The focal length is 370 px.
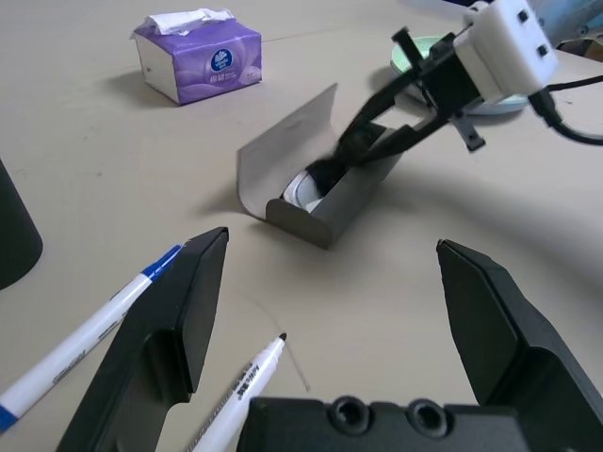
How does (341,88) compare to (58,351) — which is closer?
(58,351)

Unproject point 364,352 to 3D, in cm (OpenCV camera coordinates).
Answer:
(3.8, 7.4, 22.1)

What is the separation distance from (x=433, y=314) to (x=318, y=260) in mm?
87

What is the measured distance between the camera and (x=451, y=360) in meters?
0.220

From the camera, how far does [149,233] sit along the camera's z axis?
0.284 m

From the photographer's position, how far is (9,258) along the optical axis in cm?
23.2

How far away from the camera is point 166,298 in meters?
0.085

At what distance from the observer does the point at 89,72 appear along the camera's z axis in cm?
48.6

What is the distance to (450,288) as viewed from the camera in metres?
0.115

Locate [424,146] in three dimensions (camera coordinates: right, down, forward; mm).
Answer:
(131, -88, 392)

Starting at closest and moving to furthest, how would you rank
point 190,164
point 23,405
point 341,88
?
point 23,405, point 190,164, point 341,88

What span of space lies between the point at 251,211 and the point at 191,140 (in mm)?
128

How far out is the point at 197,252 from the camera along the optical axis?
10.2 centimetres

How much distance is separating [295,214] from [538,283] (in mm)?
183

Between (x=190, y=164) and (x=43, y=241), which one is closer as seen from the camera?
(x=43, y=241)

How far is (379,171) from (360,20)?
52.9 cm

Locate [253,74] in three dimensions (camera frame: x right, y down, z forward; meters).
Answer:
(-0.060, -0.196, 0.470)

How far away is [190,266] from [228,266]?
17.0 centimetres

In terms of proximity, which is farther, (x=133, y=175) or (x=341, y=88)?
(x=341, y=88)

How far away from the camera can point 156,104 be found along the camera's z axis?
1.411 ft

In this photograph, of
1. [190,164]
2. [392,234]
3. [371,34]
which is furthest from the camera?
[371,34]

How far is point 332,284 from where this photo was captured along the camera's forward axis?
0.257 meters

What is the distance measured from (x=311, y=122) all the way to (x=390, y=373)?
24.4 cm
